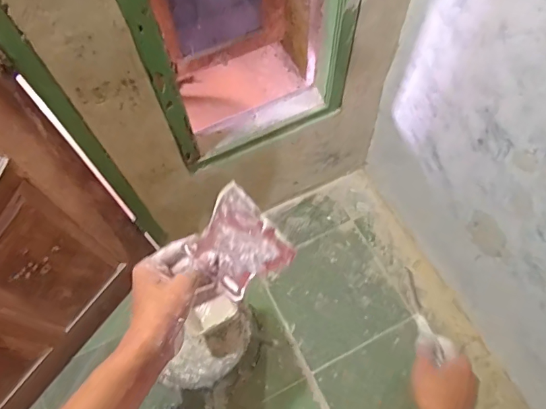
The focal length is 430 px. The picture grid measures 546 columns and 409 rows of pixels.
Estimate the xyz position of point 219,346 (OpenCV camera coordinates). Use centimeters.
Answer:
(-12.4, 33.1, 98.9)

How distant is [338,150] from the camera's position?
1.482 metres

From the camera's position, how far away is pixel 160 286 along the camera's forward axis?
0.443 metres

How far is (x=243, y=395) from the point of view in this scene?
52.78 inches

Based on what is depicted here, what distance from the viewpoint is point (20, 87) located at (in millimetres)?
707

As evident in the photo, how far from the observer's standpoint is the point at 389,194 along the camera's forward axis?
158.8cm

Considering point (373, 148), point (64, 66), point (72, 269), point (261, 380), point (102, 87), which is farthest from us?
point (373, 148)

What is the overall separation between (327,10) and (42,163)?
0.695 m

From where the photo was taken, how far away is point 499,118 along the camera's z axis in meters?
0.911

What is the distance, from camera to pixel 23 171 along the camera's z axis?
2.715 ft

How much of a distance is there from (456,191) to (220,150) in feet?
2.161

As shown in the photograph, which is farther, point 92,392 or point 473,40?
point 473,40

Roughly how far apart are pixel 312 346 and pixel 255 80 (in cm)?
118.9

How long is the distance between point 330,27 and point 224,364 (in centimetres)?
81.1

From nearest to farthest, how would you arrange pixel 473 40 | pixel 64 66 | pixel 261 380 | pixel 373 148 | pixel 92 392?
pixel 92 392, pixel 64 66, pixel 473 40, pixel 261 380, pixel 373 148

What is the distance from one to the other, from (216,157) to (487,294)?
95.4cm

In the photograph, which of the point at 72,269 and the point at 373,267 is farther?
the point at 373,267

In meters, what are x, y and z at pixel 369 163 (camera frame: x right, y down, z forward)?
(0.354, -0.153, 1.571)

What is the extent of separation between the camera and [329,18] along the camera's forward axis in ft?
3.200

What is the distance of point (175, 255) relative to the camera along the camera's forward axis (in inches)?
19.08

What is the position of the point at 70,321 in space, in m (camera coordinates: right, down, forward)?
(-0.611, 0.353, 1.286)

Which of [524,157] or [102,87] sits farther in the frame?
[524,157]

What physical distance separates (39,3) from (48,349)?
1028mm
